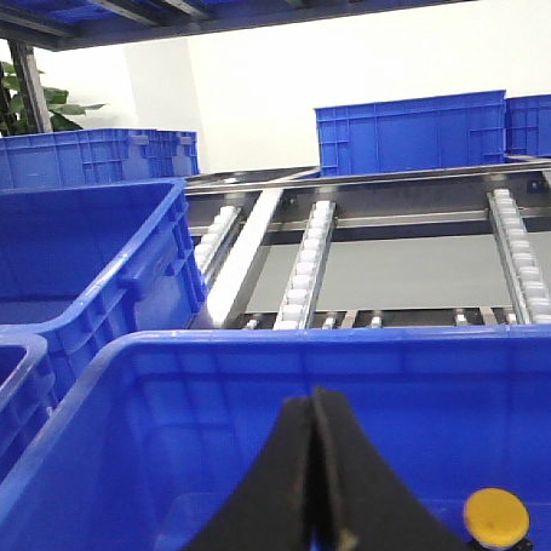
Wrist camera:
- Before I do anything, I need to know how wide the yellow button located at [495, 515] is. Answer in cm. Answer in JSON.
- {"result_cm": 3.7}
